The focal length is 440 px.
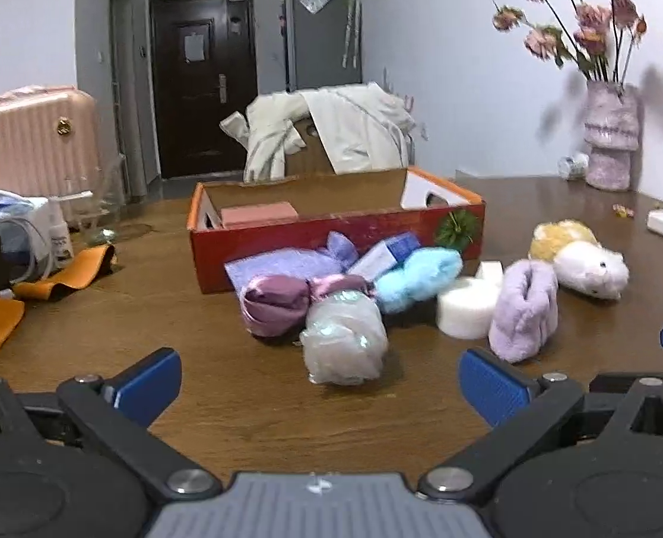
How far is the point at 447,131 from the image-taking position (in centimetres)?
184.6

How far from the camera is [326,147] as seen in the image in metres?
1.330

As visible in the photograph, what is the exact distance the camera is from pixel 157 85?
4.300m

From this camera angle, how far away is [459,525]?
0.051 metres

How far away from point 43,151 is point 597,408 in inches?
29.60

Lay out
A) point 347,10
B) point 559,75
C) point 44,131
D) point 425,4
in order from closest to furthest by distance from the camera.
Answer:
1. point 44,131
2. point 559,75
3. point 425,4
4. point 347,10

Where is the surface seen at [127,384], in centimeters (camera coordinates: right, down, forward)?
(-5.5, 3.2, 10.9)

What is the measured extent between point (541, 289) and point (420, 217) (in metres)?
0.179

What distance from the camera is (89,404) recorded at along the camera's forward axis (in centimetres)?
8.2

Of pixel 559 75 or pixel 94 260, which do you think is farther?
pixel 559 75

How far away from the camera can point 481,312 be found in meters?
0.339

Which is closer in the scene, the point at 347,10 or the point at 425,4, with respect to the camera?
the point at 425,4

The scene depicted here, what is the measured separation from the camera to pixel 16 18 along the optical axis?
2001 mm

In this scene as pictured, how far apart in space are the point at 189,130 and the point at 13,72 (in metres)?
2.482

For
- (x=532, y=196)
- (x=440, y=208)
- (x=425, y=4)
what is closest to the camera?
(x=440, y=208)

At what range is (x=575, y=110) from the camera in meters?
1.006

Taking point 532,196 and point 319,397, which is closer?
point 319,397

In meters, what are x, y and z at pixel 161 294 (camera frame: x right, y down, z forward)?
(-0.180, 0.028, 0.446)

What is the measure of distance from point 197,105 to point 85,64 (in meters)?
2.103

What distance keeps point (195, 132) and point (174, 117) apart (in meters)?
0.293

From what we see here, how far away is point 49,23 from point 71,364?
287.9 cm

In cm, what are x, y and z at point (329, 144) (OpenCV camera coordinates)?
(-0.7, -38.2, 133.0)

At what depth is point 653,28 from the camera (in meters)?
0.657
